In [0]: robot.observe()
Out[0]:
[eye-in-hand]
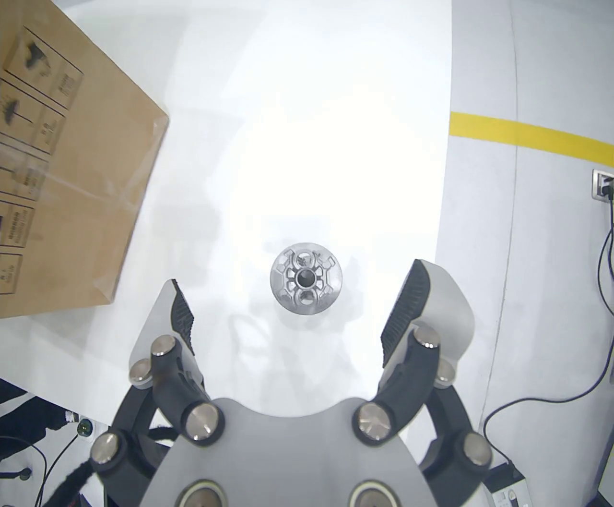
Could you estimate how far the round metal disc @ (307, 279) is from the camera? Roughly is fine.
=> 7 inches
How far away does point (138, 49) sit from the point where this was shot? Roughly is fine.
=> 11 inches
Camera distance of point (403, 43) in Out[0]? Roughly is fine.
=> 9 inches
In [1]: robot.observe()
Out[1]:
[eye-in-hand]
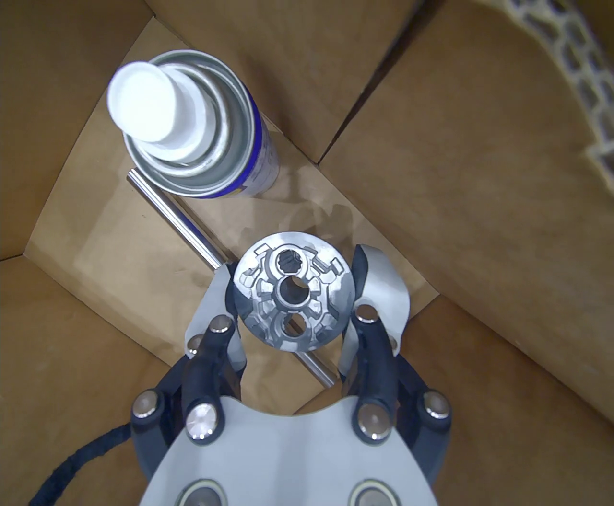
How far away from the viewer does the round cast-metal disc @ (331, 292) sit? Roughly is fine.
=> 4 inches
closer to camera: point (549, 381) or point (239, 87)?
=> point (239, 87)
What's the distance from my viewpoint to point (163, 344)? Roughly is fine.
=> 8 inches
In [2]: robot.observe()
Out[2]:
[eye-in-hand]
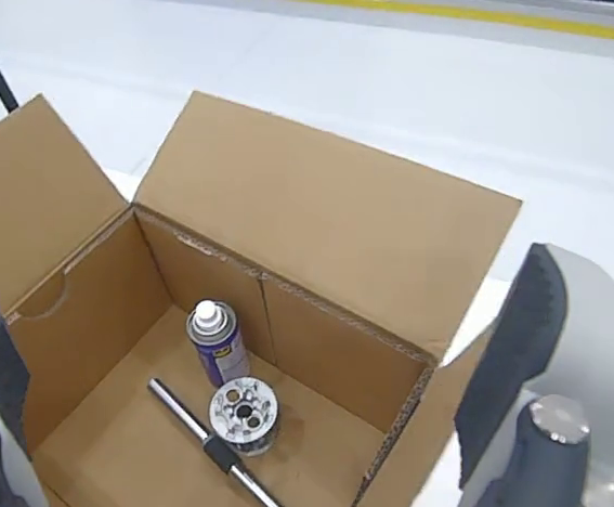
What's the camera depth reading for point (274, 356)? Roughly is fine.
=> 20 inches
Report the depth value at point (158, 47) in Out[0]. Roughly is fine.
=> 11 inches
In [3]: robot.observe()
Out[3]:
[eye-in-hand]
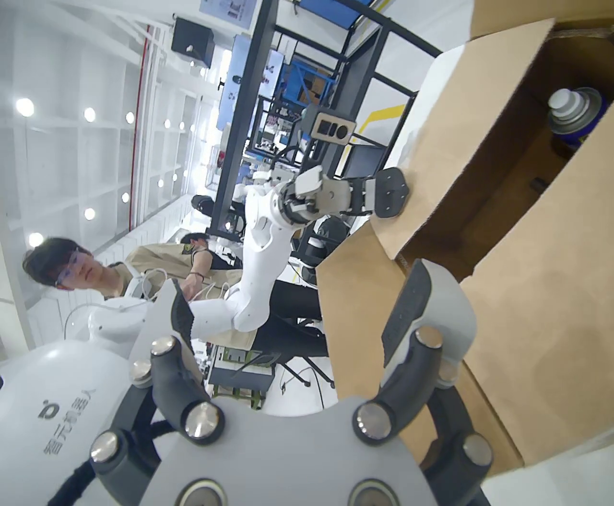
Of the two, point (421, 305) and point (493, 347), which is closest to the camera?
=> point (421, 305)
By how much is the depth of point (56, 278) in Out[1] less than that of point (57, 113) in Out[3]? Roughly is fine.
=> 105 inches
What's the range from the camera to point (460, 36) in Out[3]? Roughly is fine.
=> 51 inches
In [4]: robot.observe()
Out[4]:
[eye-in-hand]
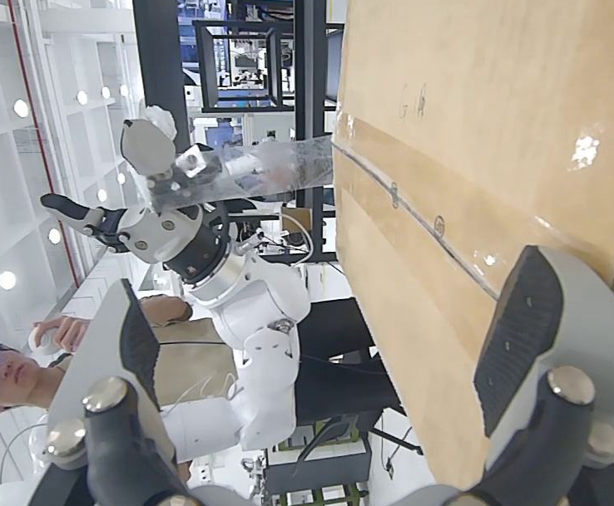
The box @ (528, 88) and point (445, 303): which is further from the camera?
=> point (445, 303)
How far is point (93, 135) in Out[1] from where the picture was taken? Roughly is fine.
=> 6 inches
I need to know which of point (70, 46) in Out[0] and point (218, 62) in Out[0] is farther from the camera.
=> point (218, 62) in Out[0]
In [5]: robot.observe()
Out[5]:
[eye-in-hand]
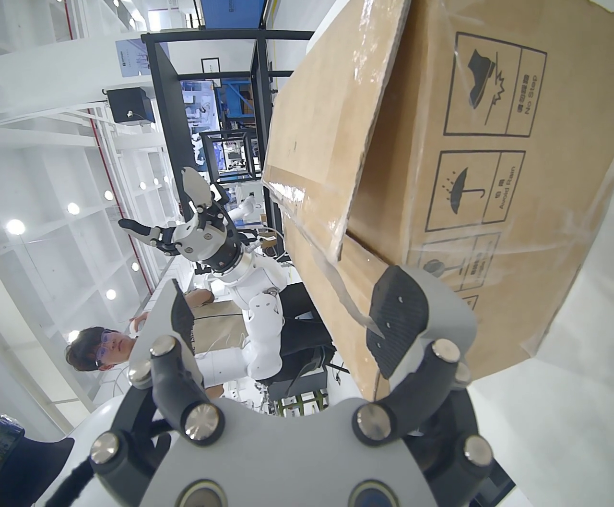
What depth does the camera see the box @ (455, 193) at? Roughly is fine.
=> 4 inches
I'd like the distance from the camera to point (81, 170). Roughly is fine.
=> 152 inches
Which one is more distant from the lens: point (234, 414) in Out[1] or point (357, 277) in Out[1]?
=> point (357, 277) in Out[1]
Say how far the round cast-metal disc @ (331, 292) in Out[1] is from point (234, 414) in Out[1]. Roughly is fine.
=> 2 inches
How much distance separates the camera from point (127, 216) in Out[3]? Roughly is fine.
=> 182 inches
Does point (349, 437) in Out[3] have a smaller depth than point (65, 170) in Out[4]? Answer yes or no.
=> yes
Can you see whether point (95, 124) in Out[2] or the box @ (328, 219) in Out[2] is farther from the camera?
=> point (95, 124) in Out[2]
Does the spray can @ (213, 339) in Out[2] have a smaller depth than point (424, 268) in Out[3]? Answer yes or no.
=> no
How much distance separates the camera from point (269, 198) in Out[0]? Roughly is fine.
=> 10 inches
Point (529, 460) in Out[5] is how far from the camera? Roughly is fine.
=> 8 inches
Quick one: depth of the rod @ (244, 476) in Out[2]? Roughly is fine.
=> 18 inches
